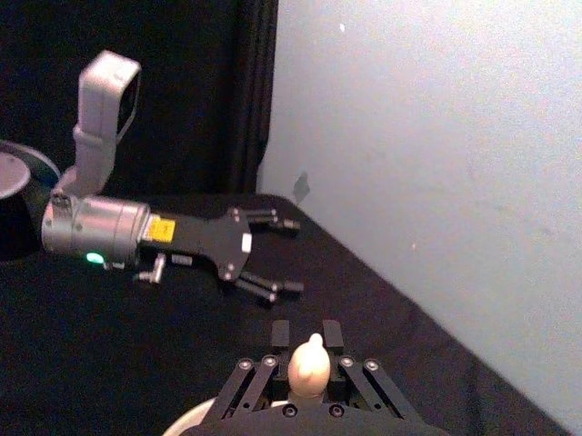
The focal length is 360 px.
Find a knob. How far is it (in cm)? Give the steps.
Pixel: (310, 363)
Edges: (288, 365), (330, 365)
Size in pixels = 330 - 288 = 42 px
True size ≈ 1.5 cm
Depth = focal length * true size / size in pixels = 360 * 1.5 / 42 = 12.9 cm
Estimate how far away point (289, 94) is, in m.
0.822
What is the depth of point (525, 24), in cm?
37.5
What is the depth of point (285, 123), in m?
0.849
